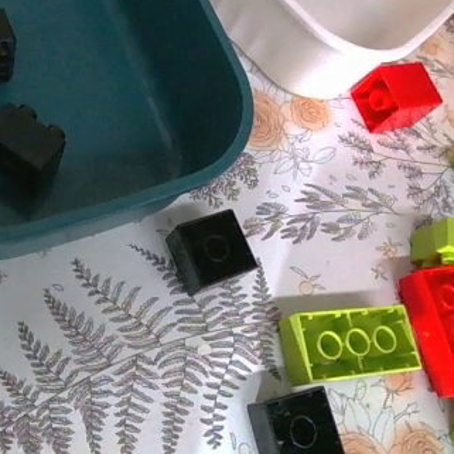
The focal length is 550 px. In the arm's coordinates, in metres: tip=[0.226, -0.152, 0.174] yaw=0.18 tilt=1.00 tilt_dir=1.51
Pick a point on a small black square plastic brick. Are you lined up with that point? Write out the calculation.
Small black square plastic brick: pixel (297, 440)
Going straight down, the gripper lands at: (60, 436)
Error right in the picture ≈ 0.098 m
Error up in the picture ≈ -0.003 m
Picture right, in the arm's axes = (cos(yaw), sin(yaw)) = (cos(0.18), sin(0.18)) = (0.984, 0.179)
Picture up, in the arm's axes = (-sin(yaw), cos(yaw)) = (-0.179, 0.984)
Move = error right × picture right + error up × picture up = 0.098 × (0.984, 0.179) + (-0.003) × (-0.179, 0.984) = (0.097, 0.015) m
Goal = tip + move = (0.226, -0.152) + (0.097, 0.015) = (0.323, -0.137) m
Length of the move = √(0.097² + 0.015²) = 0.098 m
Lined up (within 0.02 m)? 0.098 ≥ 0.02, so no
